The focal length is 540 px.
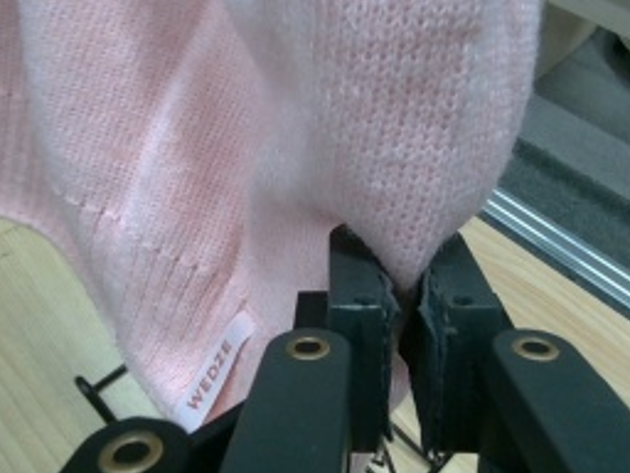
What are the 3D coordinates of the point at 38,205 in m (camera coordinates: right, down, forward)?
(-0.090, -0.010, 0.179)

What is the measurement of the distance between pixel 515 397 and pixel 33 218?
0.555 ft

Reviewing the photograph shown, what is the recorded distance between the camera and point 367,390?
0.256 ft

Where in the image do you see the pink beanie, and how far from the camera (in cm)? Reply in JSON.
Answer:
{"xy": [232, 107], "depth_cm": 13.7}

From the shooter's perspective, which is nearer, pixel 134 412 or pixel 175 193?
pixel 175 193

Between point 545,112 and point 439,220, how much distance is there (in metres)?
1.548

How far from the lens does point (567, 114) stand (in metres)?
1.454

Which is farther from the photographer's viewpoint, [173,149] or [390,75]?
[173,149]

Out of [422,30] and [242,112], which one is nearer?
[422,30]

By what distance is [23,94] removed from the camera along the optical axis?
161 millimetres

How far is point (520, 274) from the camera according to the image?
421mm

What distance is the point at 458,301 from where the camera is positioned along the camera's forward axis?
7.8cm

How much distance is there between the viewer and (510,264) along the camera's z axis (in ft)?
1.399

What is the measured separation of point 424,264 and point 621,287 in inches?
47.75

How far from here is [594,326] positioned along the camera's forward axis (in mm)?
394

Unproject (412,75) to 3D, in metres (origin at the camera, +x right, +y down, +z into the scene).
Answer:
(0.014, -0.023, 0.074)

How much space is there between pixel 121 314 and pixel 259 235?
5.7cm

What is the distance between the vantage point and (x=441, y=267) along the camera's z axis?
0.088 m
